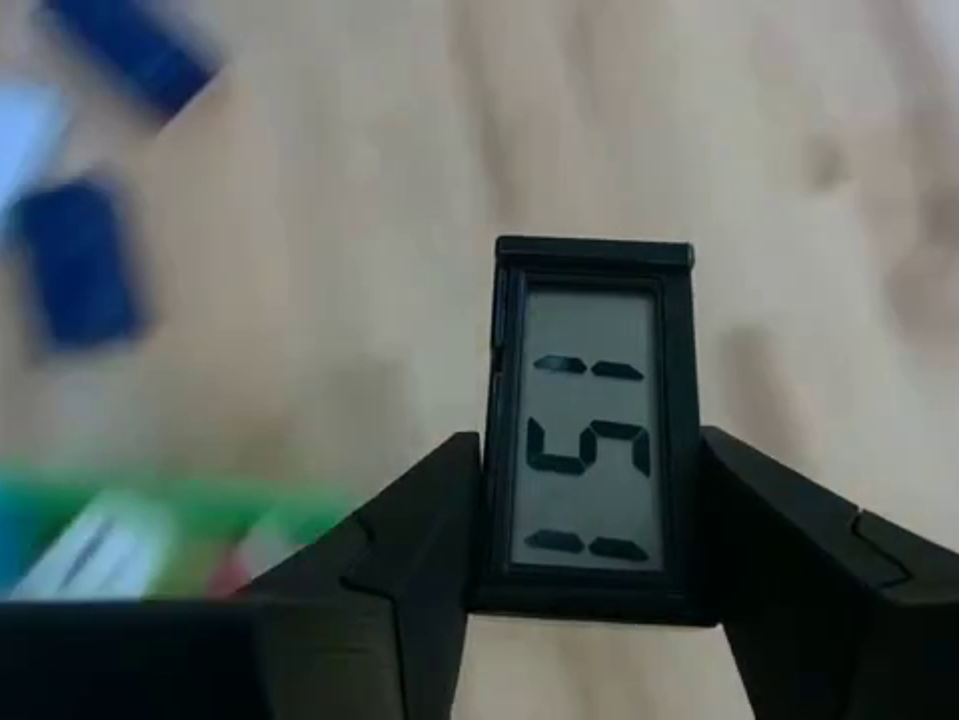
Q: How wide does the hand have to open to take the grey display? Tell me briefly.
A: Maybe 2 cm.
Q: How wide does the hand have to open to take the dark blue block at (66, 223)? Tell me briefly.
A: Maybe 4 cm.
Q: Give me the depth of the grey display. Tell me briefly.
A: The grey display sits about 9 cm away.
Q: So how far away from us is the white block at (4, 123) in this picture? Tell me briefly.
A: I'd estimate 24 cm.
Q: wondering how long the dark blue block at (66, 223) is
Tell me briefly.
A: Maybe 6 cm.
